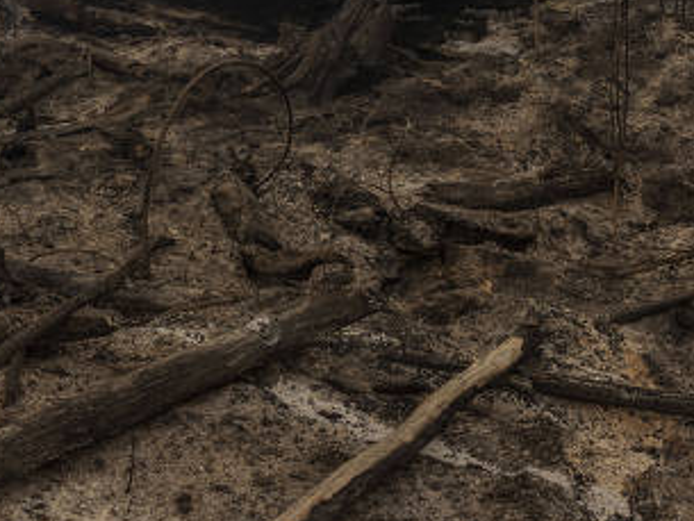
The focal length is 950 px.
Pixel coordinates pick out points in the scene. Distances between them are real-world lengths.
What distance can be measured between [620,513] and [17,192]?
3049 mm

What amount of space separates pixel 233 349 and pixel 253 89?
3.13 metres

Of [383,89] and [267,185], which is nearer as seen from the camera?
[267,185]

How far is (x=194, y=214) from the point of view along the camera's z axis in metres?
4.19

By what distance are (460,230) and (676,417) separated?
1.25 metres

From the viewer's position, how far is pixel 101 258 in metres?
3.72

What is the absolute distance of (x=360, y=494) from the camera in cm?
232

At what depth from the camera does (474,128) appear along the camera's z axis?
17.1 ft

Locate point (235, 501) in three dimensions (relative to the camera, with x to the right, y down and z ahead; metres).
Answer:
(-0.27, 0.57, 2.37)

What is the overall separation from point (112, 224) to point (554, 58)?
327 cm

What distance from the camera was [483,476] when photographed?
249 cm

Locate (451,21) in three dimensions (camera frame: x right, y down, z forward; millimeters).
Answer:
(711, -1635, 6375)

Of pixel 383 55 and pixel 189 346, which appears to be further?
pixel 383 55

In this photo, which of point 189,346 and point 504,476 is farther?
point 189,346

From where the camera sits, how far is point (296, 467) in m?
2.51

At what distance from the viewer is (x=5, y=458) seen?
2285 mm

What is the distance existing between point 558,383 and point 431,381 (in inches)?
14.3

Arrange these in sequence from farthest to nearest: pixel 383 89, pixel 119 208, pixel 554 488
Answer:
pixel 383 89 → pixel 119 208 → pixel 554 488

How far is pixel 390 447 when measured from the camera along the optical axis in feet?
7.95

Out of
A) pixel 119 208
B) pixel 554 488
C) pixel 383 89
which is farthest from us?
pixel 383 89

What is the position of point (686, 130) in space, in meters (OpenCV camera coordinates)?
(1.78, -0.70, 5.09)

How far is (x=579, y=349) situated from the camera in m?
3.17

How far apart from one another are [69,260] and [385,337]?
4.33 feet
